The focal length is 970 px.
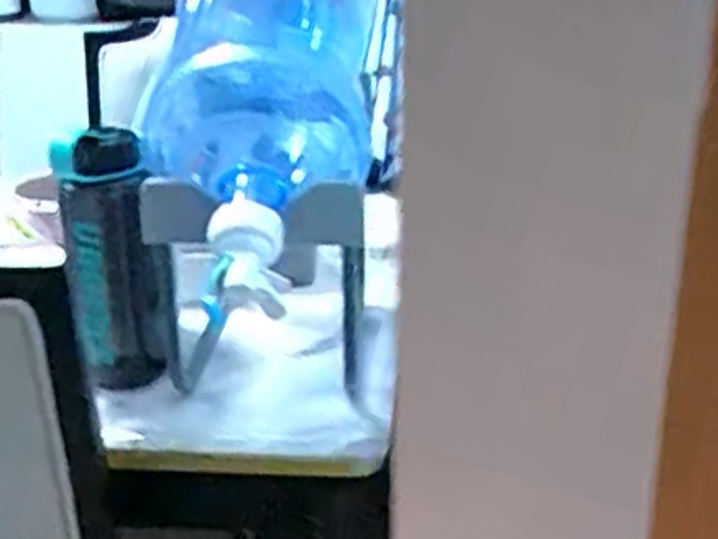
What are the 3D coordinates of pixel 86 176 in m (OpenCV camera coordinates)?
(-0.238, -0.081, 0.850)

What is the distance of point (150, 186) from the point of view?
0.829 meters

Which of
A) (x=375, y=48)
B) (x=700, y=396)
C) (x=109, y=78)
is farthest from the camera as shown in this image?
(x=109, y=78)

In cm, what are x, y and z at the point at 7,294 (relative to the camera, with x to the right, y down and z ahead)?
(-24.6, 1.8, 68.3)

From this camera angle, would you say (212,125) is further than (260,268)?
Yes

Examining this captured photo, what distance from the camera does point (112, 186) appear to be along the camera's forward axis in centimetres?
86.5

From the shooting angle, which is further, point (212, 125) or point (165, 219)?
point (212, 125)

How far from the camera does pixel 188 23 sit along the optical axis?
872 mm

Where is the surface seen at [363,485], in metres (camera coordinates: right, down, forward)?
(0.004, 0.196, 0.879)

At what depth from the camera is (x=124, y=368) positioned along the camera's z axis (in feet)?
3.096

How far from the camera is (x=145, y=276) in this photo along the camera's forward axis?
2.908 ft

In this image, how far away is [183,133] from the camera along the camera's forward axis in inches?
38.02

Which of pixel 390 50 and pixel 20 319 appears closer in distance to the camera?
pixel 20 319

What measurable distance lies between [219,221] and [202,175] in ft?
0.589

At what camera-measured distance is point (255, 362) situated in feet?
3.331

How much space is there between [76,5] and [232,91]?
1382 mm

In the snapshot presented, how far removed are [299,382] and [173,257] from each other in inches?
8.74

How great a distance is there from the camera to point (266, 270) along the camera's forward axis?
79.7 centimetres

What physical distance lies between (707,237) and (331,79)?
504 mm

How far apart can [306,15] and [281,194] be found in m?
0.160

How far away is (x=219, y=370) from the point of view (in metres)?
1.004

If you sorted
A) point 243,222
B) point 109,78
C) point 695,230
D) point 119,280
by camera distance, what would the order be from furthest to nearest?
point 109,78 > point 119,280 > point 243,222 > point 695,230

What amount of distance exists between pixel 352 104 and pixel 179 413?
33.6cm
